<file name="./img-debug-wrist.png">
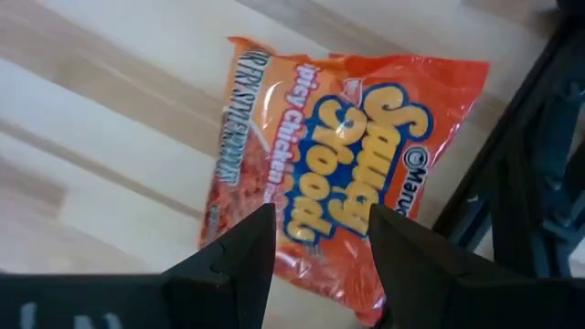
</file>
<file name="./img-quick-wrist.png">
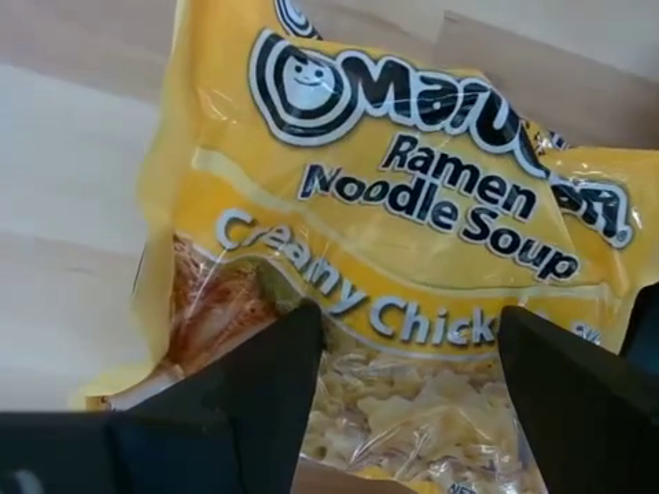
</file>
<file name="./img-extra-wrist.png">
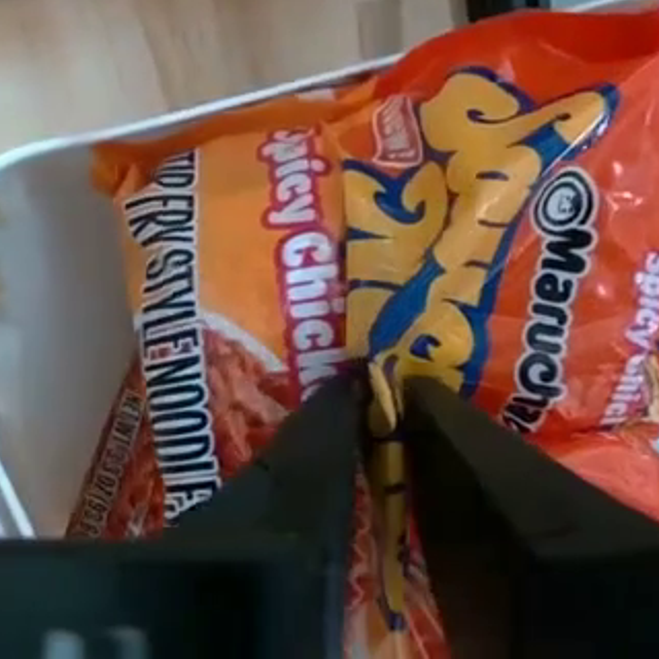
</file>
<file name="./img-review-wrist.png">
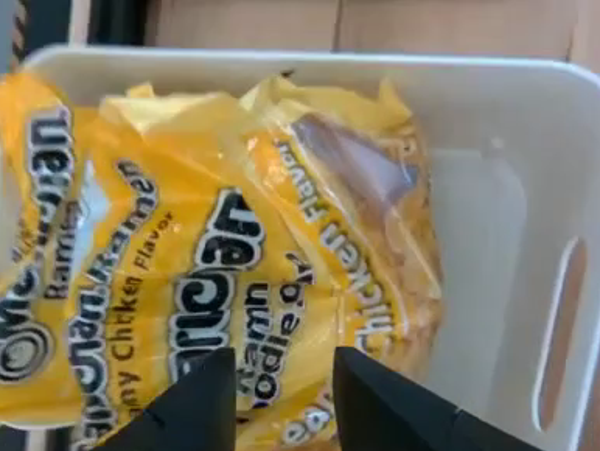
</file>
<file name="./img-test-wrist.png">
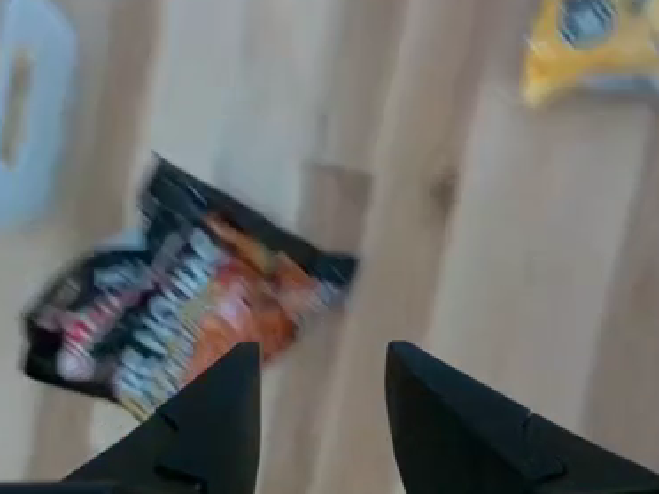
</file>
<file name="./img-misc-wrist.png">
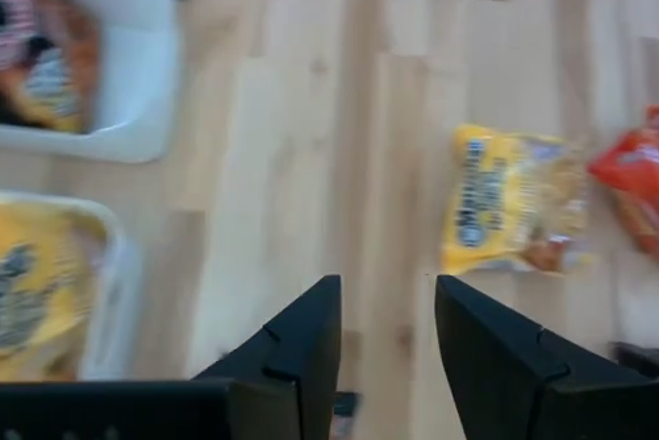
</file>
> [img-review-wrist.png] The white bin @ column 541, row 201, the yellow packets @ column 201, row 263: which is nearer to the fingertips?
The yellow packets.
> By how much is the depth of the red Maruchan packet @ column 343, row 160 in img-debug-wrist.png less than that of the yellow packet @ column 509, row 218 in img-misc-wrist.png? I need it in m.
0.205 m.
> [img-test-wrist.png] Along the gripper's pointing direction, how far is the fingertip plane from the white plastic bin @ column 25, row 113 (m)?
~0.181 m.
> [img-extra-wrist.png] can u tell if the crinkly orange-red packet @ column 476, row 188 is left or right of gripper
Right.
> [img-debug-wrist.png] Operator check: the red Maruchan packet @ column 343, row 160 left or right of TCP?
Right.
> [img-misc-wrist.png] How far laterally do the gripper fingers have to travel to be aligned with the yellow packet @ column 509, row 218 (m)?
Right: 0.119 m.
